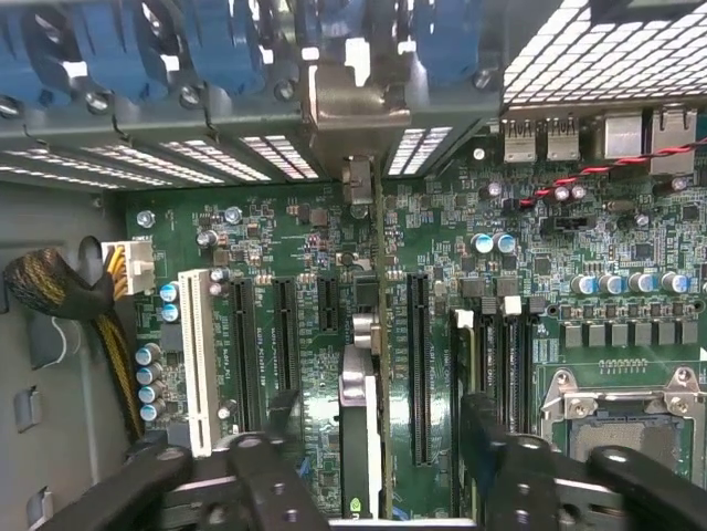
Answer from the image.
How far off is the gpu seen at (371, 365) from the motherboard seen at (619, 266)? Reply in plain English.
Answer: The distance from the motherboard seen at (619, 266) to the gpu seen at (371, 365) is 129 mm.
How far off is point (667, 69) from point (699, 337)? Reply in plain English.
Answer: The distance from point (699, 337) to point (667, 69) is 133 mm.
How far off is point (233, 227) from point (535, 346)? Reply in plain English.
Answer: The distance from point (535, 346) to point (233, 227) is 151 mm.
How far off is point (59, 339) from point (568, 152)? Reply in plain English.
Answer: The distance from point (568, 152) to point (59, 339) is 214 mm.
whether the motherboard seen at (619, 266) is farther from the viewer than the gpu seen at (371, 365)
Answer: Yes
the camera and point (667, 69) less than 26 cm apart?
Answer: Yes
